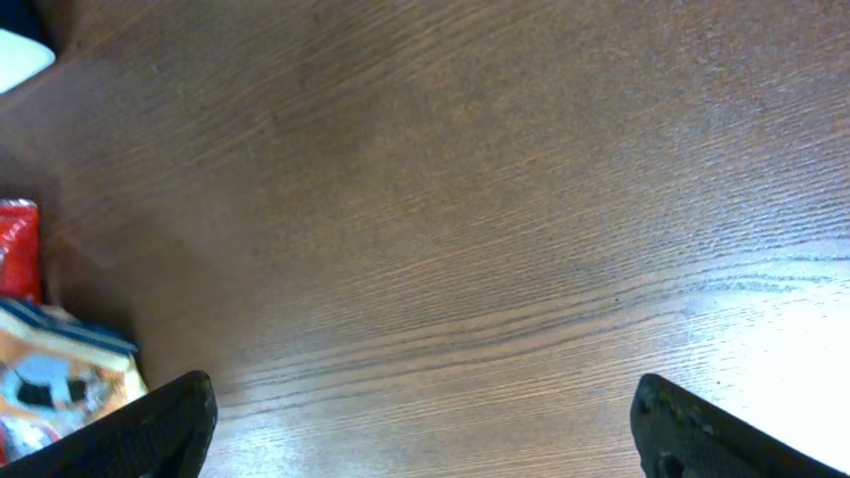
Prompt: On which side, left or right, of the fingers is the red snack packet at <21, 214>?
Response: Left

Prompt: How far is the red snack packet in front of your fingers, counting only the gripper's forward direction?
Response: 22.4cm

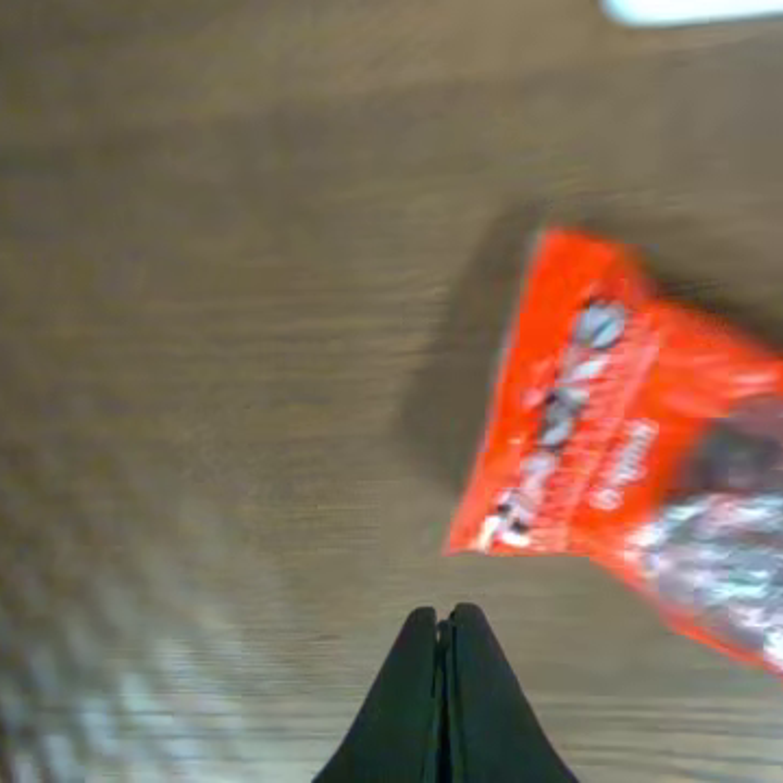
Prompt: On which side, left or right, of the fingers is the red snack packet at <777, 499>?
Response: Right

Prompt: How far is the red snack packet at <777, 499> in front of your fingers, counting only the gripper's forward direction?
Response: 11.0cm

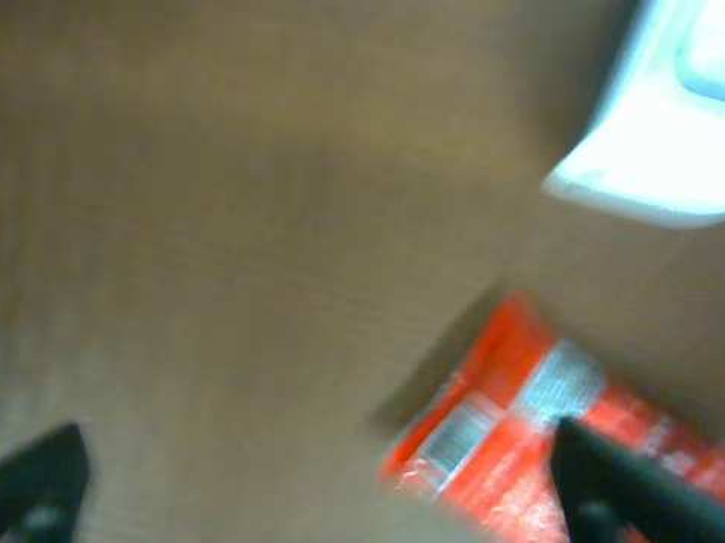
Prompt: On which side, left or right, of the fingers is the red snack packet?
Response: Right

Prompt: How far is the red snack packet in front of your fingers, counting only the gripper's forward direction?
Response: 12.8cm

